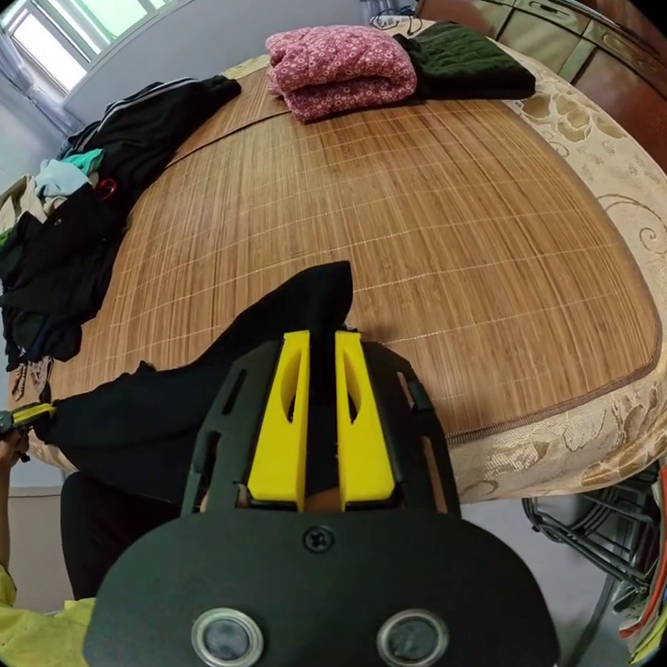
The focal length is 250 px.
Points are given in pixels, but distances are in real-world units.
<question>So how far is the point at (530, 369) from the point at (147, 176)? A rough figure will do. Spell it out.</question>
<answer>one hundred ten centimetres</answer>
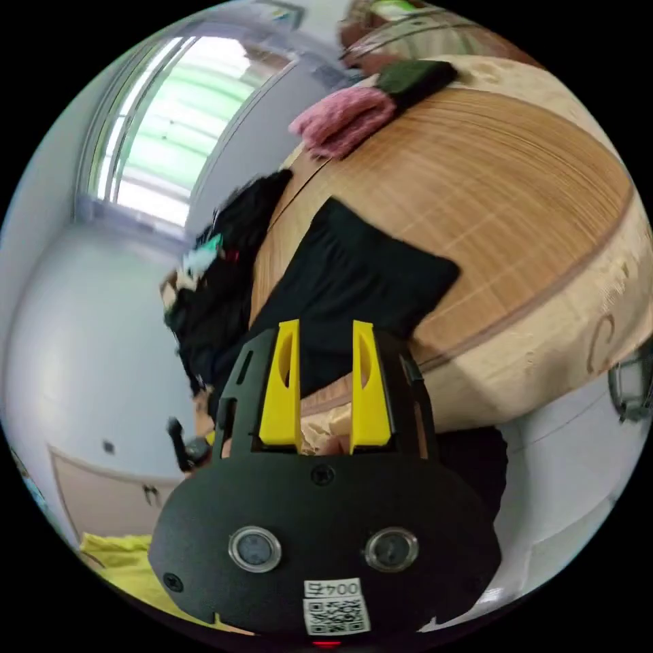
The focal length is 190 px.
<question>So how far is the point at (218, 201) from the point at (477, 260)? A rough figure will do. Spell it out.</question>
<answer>two hundred eighty-four centimetres</answer>
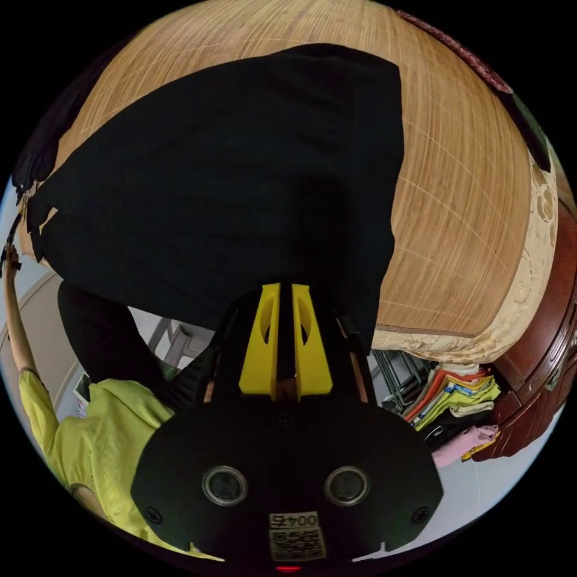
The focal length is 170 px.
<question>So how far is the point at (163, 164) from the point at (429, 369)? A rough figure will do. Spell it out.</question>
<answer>ninety-four centimetres</answer>
